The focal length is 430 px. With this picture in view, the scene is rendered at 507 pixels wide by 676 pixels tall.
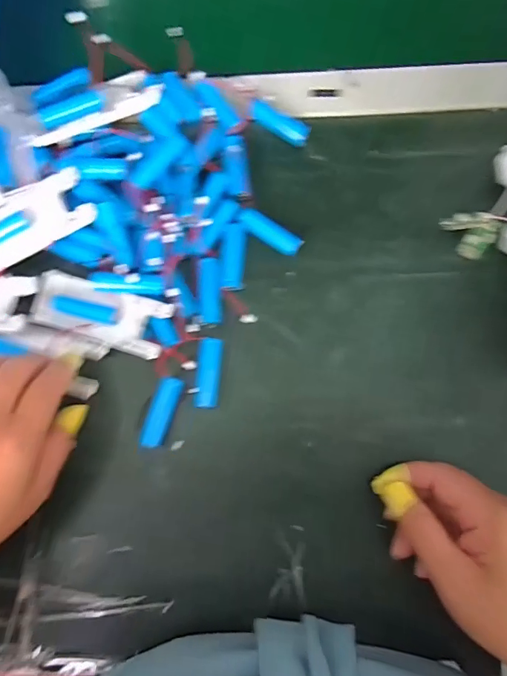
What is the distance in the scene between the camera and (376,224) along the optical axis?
0.339 m

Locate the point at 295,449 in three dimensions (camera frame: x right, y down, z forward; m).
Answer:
(0.031, 0.082, 0.320)

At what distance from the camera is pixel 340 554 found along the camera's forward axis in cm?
29.5

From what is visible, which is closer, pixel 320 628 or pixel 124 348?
pixel 320 628

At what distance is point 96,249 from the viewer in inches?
12.90

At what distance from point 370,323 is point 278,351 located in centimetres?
7.3

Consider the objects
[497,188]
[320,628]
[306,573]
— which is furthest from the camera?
[497,188]

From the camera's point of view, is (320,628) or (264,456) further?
(264,456)

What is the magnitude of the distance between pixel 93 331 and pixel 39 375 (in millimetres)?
53

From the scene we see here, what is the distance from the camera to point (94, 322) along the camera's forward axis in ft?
1.049

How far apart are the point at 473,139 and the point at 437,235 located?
0.261 ft

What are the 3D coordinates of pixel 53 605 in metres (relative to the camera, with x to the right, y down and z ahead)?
(-0.138, 0.183, 0.299)

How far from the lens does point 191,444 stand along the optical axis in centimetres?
32.8

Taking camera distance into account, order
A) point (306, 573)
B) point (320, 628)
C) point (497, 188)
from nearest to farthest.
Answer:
point (320, 628) < point (306, 573) < point (497, 188)

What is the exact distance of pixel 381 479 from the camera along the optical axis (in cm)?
29.0

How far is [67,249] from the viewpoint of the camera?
32.7 centimetres

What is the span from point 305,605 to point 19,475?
0.201 metres

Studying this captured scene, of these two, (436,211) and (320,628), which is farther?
(436,211)

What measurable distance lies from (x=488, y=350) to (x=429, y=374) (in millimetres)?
50

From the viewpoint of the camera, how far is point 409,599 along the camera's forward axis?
27.7 centimetres

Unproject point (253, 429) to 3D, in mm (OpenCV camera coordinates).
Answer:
(0, 69, 329)

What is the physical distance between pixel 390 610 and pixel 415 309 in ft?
0.677

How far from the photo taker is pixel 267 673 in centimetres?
23.3
